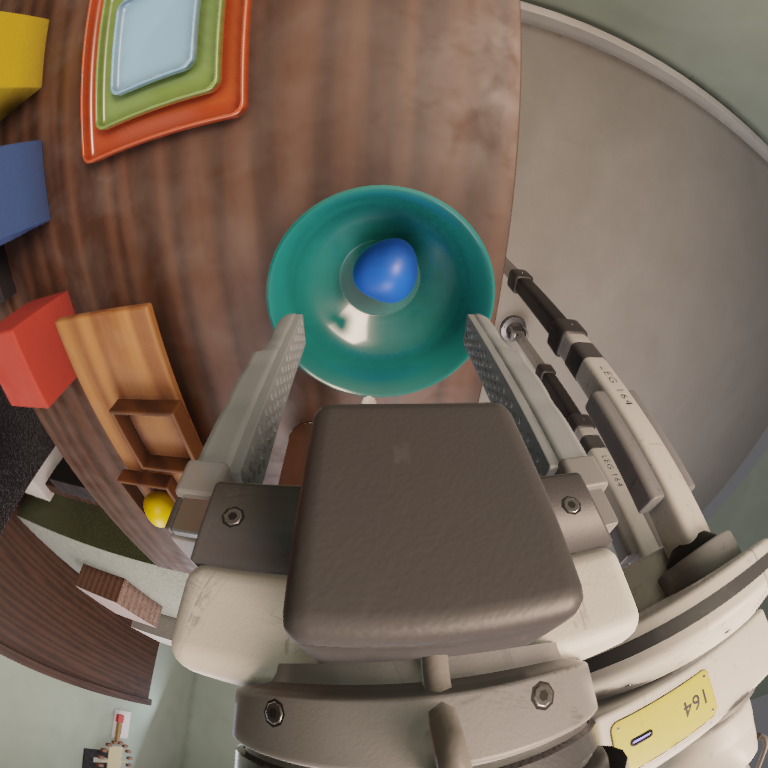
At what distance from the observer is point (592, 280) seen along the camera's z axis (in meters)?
0.998

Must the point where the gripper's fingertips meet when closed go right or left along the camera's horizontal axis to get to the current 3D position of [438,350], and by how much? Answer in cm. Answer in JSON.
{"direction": "right", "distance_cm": 4.1}

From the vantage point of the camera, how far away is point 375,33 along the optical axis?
5.71 inches

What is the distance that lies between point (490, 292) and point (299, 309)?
137 mm

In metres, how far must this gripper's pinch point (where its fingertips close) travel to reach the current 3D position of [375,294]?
0.066

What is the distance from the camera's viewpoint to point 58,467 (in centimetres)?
64.0

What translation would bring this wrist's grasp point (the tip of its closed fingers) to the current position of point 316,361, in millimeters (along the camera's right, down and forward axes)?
(-51, 11, 80)

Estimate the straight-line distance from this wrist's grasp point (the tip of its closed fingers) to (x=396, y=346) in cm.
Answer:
10.9

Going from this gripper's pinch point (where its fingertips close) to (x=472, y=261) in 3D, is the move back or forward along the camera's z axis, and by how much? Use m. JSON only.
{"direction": "forward", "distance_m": 0.044}

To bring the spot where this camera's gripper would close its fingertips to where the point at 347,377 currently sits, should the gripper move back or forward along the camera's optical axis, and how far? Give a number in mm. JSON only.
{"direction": "forward", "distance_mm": 89}

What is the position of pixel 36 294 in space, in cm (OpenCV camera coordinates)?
(-40.3, -10.4, 23.1)

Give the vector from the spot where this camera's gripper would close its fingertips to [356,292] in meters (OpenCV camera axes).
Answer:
(-0.022, -0.044, 0.094)

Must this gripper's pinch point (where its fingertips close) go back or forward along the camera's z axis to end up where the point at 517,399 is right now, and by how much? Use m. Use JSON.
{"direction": "back", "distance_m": 0.061}

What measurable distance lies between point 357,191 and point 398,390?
14.3cm

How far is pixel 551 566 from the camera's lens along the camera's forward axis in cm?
2.9

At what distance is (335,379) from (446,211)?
0.141m

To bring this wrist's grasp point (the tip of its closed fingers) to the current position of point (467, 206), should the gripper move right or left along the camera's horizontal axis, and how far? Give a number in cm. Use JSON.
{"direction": "right", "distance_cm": 6.3}

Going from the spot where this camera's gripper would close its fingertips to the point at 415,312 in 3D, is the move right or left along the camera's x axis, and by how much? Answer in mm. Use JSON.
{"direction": "right", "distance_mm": 25}

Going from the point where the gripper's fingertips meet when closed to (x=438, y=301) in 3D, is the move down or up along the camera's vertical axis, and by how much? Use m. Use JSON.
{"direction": "up", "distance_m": 0.037}

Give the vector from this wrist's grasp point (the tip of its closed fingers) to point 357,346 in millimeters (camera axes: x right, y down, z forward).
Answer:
(-22, -2, 107)
